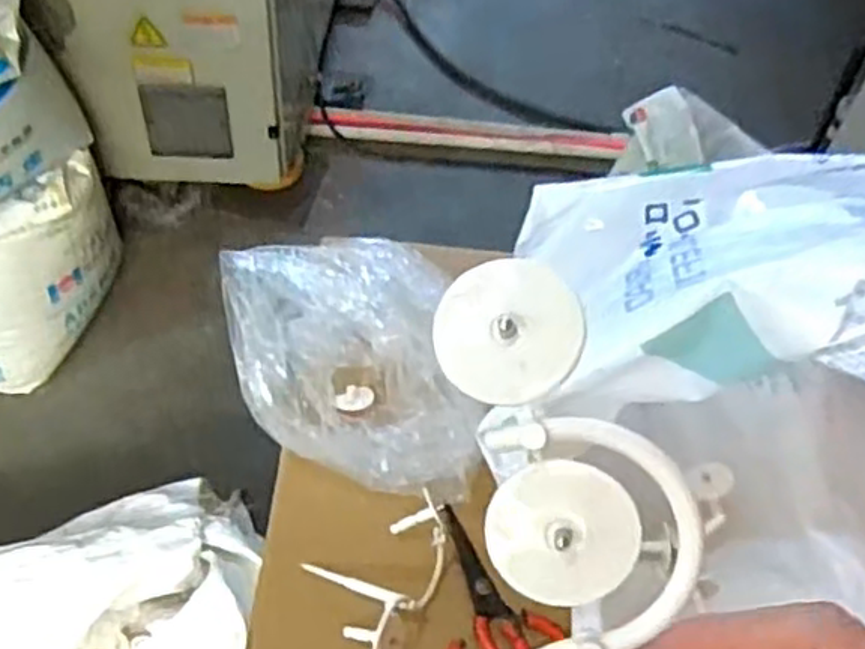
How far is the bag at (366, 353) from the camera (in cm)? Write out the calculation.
Edge pixels: (247, 408), (481, 409)
True span: about 16.5 cm
Apparent span = sqrt((481 - 247)^2 + (409 - 408)^2) = 234 px
Focal length: about 940 px
Depth = focal length * true span / apparent span = 940 * 16.5 / 234 = 66.3 cm
